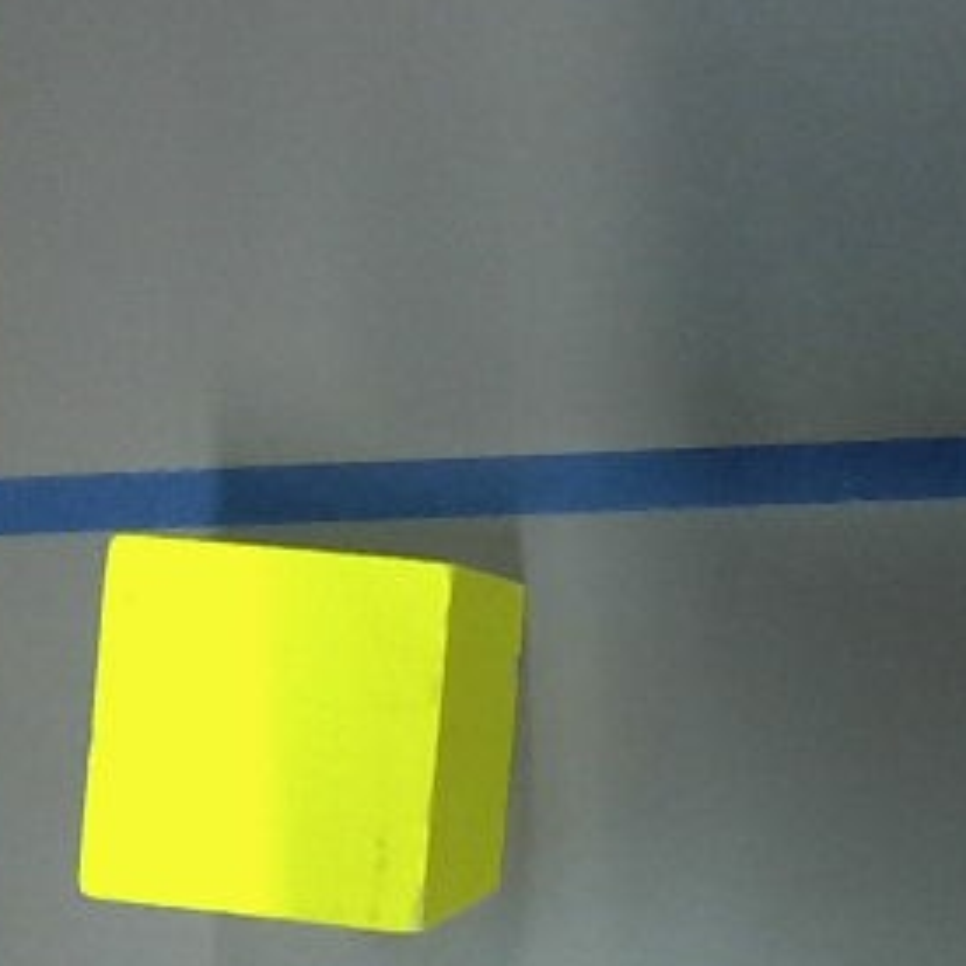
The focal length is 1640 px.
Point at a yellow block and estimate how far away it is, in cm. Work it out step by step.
Location: (306, 712)
Edges: (285, 917), (319, 551)
Size in pixels = sqrt((319 - 285)**2 + (917 - 551)**2) = 368 px
Physical size ~ 5.2 cm
Distance = focal length * physical size / size in pixels = 1640 * 5.2 / 368 = 23.2 cm
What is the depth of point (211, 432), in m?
0.29
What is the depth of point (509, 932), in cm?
28.6
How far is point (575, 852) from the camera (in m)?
0.28
